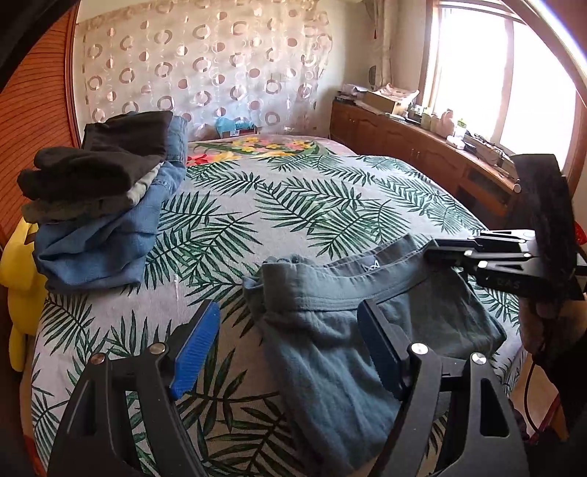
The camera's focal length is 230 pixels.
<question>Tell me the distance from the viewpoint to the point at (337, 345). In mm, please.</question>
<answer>Seen from the camera, the point at (337, 345) lies at a depth of 140 millimeters.</answer>
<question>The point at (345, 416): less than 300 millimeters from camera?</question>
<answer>Yes.</answer>
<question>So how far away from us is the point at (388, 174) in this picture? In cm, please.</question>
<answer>From where the picture was taken, the point at (388, 174) is about 43 centimeters away.</answer>
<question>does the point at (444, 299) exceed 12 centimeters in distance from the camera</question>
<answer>Yes.</answer>
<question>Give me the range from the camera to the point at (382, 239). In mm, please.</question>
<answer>The distance from the camera to the point at (382, 239) is 262 millimeters.</answer>
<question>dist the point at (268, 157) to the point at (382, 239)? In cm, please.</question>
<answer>The point at (268, 157) and the point at (382, 239) sit about 28 centimeters from each other.</answer>
